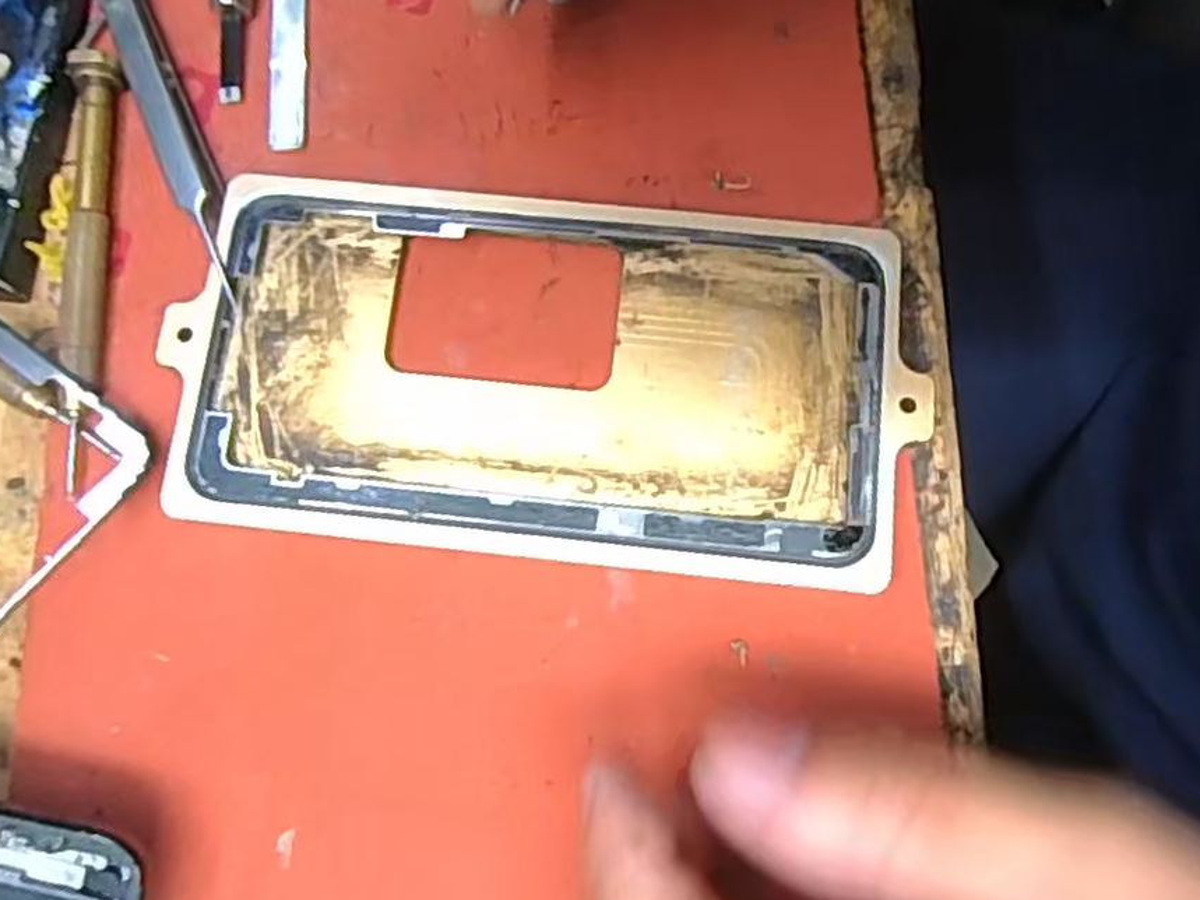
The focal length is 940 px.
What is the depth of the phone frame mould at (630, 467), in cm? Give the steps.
Edge pixels: (158, 341), (932, 419)
Real size ≈ 18.2 cm
Apparent size = √((932 - 158)² + (419 - 341)²) = 778 px
Distance = focal length × real size / apparent size = 940 × 18.2 / 778 = 22.0 cm
